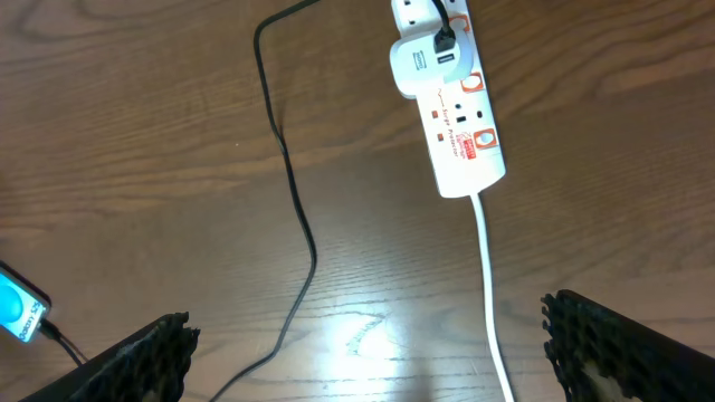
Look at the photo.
Prompt: Where along the depth axis is the point at [202, 218], counting from the camera? Tell me briefly.
Response: Its depth is about 42.1 cm.

Prompt: which is deeper the point at [508, 143] or the point at [263, 267]
Tell me briefly.
Response: The point at [263, 267], it's more distant.

Prompt: How much distance separates the camera from the point at [494, 142]? Tell me briefly.
Response: About 34.1 cm from the camera.

Prompt: Camera distance of the point at [588, 292]? Tell me briefly.
Response: It's about 35.9 cm away.

Prompt: Give the depth of the point at [632, 249] relative to the camera. Tell me briefly.
Response: I'd say 34.8 cm.

Prompt: Range to the point at [547, 379]? Tell me briefly.
Response: Estimated at 8.3 cm.

Prompt: Could you work out the distance between the point at [547, 379] and the point at [632, 249]? Tell me briefly.
Response: Approximately 34.9 cm.

